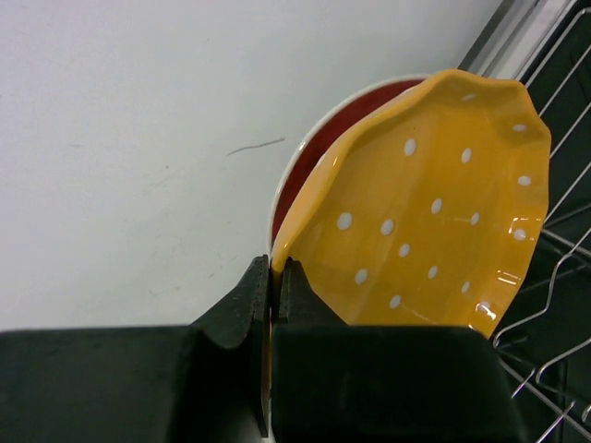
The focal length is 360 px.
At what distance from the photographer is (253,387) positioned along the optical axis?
0.249 feet

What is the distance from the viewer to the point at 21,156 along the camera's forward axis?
324 mm

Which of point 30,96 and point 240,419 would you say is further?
point 30,96

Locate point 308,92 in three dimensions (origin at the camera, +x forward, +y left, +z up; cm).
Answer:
(43.3, -1.2, 15.5)

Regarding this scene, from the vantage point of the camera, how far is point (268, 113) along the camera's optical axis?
42.2cm

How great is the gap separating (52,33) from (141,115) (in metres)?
0.09

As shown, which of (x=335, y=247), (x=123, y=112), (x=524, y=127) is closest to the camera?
(x=335, y=247)

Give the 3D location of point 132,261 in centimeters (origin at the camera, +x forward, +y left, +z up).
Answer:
(42.2, 19.5, -4.6)

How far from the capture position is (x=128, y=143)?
1.186ft

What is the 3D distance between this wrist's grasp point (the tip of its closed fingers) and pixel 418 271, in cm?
9.6

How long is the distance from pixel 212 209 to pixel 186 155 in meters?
0.08

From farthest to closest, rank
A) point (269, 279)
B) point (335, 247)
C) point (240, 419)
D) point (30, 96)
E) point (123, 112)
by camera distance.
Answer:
point (123, 112), point (30, 96), point (335, 247), point (269, 279), point (240, 419)

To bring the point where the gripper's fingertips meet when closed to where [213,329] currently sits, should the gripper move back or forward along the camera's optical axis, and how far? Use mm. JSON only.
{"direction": "back", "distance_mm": 72}

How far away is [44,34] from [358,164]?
29.3cm

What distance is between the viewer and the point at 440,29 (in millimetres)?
474

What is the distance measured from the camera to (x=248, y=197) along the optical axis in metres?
0.46

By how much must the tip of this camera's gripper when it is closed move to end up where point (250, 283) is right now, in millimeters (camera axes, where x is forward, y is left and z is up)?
(-38, 8, 0)

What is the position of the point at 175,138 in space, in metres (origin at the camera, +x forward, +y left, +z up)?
(0.383, 0.131, 0.088)

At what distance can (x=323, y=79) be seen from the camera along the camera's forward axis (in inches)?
17.06

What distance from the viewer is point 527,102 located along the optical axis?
0.19 metres

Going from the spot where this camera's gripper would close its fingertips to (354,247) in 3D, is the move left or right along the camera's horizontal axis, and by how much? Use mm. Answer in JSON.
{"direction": "right", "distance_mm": 34}

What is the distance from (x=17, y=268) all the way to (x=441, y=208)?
1.325 ft

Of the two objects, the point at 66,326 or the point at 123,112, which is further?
the point at 66,326

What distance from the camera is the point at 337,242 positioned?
17.6 cm

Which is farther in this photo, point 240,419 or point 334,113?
point 334,113

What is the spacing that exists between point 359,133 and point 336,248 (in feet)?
0.18

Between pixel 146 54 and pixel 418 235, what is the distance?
0.967ft
